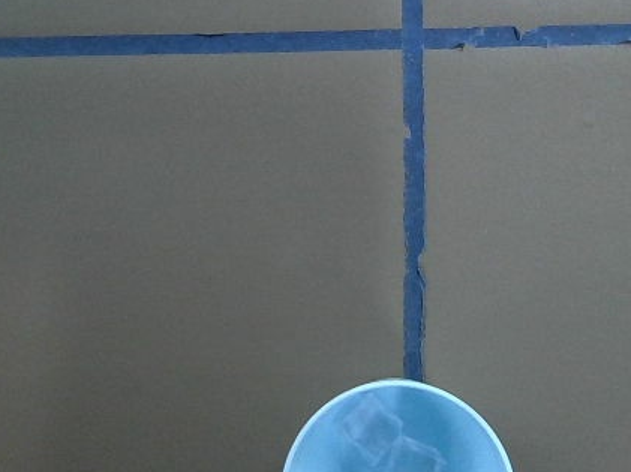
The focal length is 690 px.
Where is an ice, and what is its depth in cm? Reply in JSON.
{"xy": [370, 426], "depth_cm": 30.1}
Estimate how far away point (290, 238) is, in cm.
32.1
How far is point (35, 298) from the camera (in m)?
0.325
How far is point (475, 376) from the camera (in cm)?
31.0
